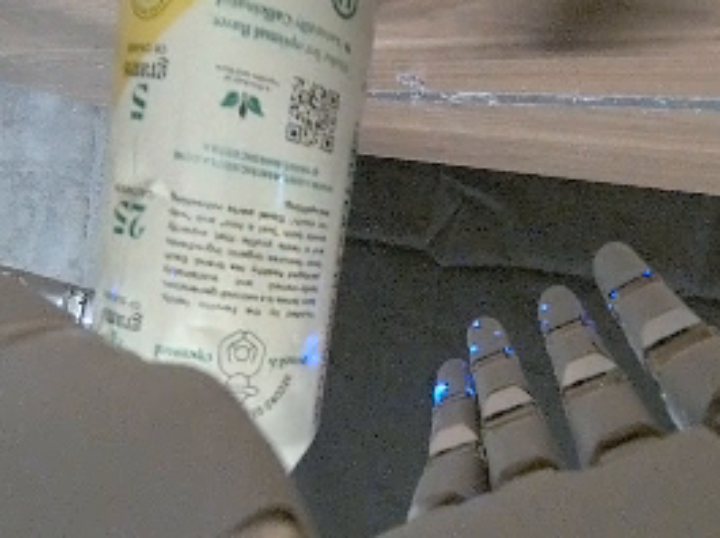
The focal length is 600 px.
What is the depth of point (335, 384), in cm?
75.3
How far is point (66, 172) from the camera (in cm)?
73.8
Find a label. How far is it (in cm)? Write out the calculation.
Location: (245, 33)
Edges: (111, 152), (348, 180)
Span in the image = √((348 - 111)² + (180 - 152)²) = 239 px
Real span ≈ 5.6 cm
Distance = focal length · real span / span in the image = 600 · 5.6 / 239 = 14.1 cm
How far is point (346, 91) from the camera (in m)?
0.154
